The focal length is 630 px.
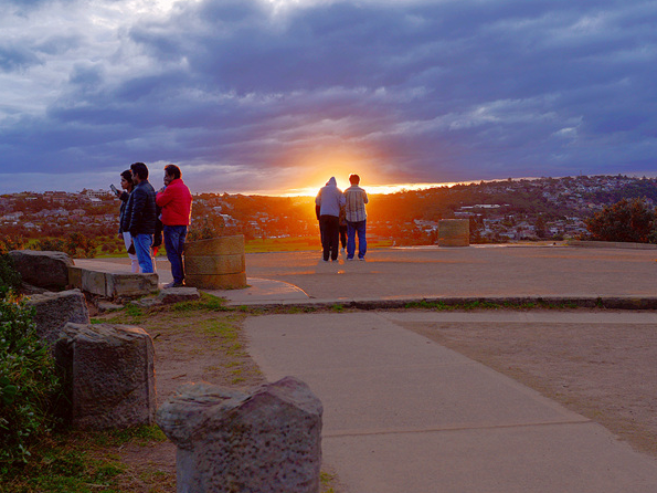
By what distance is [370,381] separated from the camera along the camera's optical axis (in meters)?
5.30

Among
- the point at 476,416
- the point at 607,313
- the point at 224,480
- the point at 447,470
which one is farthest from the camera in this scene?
the point at 607,313

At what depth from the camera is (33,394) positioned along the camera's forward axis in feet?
12.2

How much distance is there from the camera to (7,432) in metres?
3.47

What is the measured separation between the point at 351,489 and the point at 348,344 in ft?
11.3

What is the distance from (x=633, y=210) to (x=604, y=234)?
153 cm

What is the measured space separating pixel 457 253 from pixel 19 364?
55.0ft

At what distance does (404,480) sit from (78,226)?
21.3 meters

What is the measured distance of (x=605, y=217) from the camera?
26016 millimetres

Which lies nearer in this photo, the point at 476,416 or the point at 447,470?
the point at 447,470

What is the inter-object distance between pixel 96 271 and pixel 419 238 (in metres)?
21.0

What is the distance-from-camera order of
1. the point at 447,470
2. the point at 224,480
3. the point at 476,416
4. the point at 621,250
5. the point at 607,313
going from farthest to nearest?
the point at 621,250 > the point at 607,313 > the point at 476,416 > the point at 447,470 > the point at 224,480

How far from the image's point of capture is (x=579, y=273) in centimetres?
1292

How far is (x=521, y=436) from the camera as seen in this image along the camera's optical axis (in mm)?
3951

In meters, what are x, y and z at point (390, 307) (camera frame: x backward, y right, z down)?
(-9.11, 0.91, 0.89)

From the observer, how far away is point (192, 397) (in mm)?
2488

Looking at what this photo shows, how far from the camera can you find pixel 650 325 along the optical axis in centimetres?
777

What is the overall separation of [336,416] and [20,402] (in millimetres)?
1971

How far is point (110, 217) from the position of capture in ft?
88.3

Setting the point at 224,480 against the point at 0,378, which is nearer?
the point at 224,480

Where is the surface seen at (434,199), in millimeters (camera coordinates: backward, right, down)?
(-61325, 10482, -4602)

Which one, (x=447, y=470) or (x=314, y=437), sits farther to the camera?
(x=447, y=470)

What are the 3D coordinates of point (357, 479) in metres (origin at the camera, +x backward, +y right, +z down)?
(-3.43, 0.16, 1.27)
